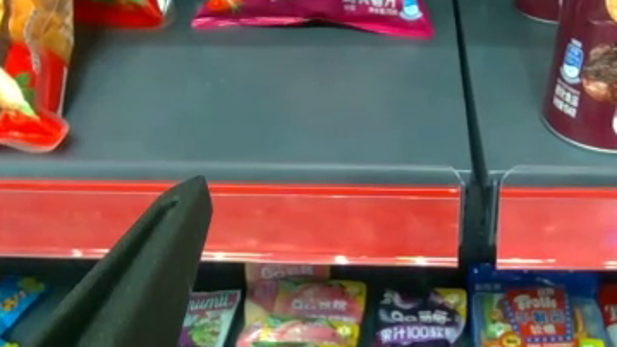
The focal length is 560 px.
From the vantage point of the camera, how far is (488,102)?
11.96 inches

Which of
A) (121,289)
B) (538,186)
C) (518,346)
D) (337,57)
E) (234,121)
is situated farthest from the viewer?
(518,346)

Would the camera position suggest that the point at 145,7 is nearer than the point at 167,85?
No

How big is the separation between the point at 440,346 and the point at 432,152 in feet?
1.40

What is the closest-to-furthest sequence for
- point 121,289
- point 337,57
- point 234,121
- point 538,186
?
point 121,289 < point 538,186 < point 234,121 < point 337,57

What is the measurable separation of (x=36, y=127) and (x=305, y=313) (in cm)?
45.0

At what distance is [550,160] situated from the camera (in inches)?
10.26

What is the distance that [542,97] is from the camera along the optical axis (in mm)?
305

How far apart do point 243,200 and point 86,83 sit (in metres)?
0.14

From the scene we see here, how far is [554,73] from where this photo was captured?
27.3cm

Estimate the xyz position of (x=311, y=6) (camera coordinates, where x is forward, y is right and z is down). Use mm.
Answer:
(377, 4, -108)

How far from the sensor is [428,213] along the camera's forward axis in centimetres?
23.2

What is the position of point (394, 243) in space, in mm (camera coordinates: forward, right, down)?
(239, 37, 30)

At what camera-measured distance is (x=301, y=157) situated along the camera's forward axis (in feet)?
0.84

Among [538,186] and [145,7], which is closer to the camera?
[538,186]

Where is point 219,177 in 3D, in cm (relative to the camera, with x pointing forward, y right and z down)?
(24.9, -3.7, 0.2)

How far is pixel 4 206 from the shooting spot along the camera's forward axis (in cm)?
26.3

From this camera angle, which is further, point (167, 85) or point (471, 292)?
point (471, 292)

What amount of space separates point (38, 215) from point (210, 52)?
140 mm

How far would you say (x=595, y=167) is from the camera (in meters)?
0.24

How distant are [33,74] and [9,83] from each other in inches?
0.50

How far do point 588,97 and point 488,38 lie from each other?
0.389 ft

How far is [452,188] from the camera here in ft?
0.76
